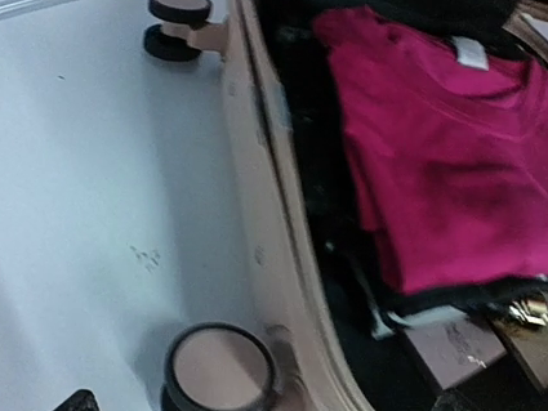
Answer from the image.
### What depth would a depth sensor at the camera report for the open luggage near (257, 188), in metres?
~0.221 meters.

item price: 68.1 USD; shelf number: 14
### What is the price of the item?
The item's price is 68.1 USD.

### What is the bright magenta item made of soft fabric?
It is a folded piece of clothing that looks like a shirt.

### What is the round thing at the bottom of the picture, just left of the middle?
It is a suitcase wheel with a pale pink face and a black rim.

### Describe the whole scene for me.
A pale pink suitcase lies open on a light, glossy surface with its wheels showing. Inside are folded clothes, along with some other items that are hard to make out. The picture is slightly blurry.

